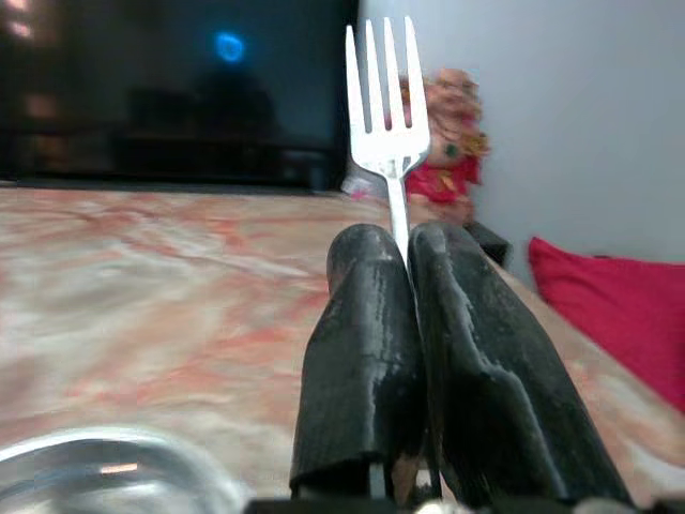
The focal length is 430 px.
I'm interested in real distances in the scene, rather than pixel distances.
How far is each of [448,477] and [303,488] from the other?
25 mm

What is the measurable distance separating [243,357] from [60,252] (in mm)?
337

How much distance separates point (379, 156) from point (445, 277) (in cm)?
5.6

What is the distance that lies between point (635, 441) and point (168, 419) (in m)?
0.33

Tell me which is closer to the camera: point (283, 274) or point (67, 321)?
point (67, 321)

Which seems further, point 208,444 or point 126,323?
point 126,323

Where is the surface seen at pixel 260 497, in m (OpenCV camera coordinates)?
(-0.046, 0.136, 0.241)

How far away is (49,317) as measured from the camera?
1.308 feet

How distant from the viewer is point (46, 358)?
343 millimetres

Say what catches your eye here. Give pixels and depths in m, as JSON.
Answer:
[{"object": "silver fork", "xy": [390, 148], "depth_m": 0.119}]

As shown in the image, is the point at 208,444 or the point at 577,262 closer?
the point at 208,444

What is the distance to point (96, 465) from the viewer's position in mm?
207

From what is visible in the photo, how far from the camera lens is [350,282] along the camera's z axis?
73 mm

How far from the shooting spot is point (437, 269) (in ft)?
0.25

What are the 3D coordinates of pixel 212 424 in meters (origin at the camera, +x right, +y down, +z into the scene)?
(-0.088, 0.115, 0.290)

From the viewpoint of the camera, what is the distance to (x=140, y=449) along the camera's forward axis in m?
0.21

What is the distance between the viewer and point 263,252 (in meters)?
0.59

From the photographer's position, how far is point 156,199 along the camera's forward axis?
81.5 centimetres
